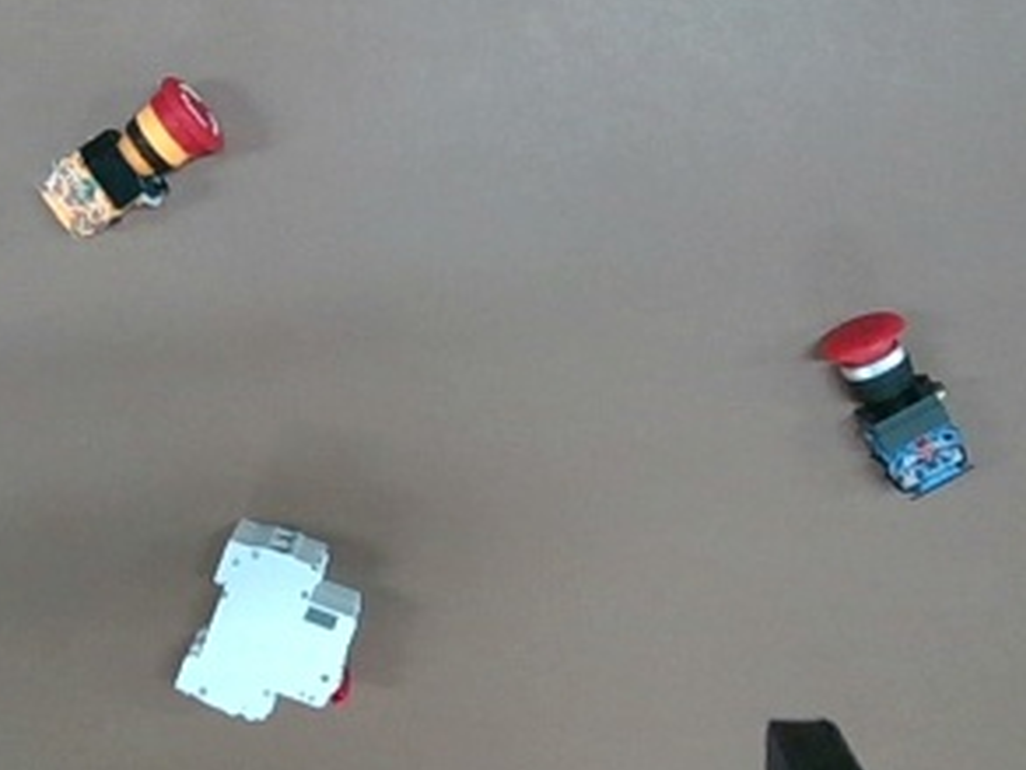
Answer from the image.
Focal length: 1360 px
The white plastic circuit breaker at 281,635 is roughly 6.0 cm across.
